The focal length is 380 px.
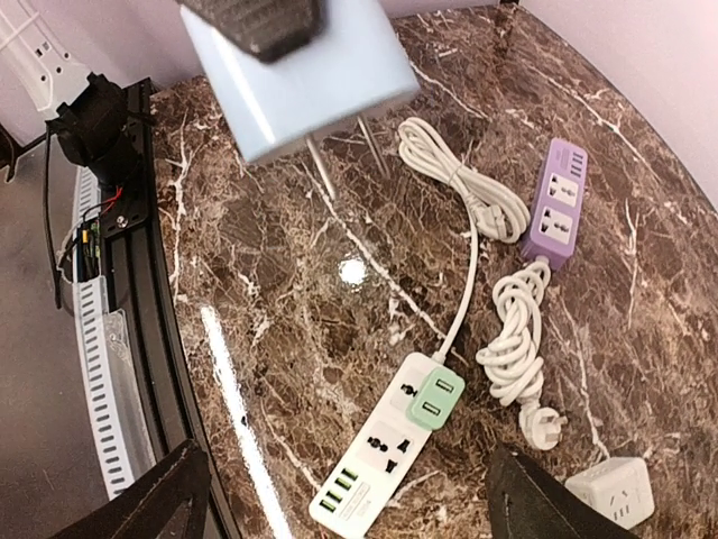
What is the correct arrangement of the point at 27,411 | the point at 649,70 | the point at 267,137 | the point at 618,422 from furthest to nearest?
the point at 649,70 → the point at 27,411 → the point at 618,422 → the point at 267,137

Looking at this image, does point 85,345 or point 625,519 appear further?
point 85,345

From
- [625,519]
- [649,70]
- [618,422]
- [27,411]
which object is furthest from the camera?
[649,70]

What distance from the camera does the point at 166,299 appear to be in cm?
36.7

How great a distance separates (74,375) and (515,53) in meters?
0.75

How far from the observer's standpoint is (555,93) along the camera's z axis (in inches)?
18.41

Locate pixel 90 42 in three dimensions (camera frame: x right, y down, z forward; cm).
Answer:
(-40.2, -35.5, 43.2)

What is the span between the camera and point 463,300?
342mm

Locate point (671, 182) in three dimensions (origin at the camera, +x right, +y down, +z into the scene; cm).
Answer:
(45.1, -12.3, 39.7)

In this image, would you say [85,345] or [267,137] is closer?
[267,137]

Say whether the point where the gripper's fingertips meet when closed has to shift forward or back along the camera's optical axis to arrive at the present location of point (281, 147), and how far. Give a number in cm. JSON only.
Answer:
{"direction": "back", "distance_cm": 1.8}

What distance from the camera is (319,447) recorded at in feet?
1.00

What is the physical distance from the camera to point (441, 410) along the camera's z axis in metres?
0.24

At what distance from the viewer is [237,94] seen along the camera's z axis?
0.232ft

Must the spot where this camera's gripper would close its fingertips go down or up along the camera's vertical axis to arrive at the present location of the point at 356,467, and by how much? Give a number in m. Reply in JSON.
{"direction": "down", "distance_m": 0.099}

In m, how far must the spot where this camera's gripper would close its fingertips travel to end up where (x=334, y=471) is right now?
0.20

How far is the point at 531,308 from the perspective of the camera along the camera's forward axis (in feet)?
0.99

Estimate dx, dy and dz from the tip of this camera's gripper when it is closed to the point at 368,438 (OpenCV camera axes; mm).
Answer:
(15, 77, 183)

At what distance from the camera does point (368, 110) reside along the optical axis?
0.07 meters

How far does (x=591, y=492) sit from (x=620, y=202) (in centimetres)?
33.6

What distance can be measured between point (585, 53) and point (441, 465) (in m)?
0.70

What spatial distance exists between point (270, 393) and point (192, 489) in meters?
0.25

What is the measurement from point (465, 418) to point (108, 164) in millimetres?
471

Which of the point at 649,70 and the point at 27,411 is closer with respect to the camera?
the point at 27,411

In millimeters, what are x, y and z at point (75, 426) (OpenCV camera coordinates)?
(-285, 163, 310)

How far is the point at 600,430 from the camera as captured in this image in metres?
0.29

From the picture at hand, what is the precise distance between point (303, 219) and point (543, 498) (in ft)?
1.18
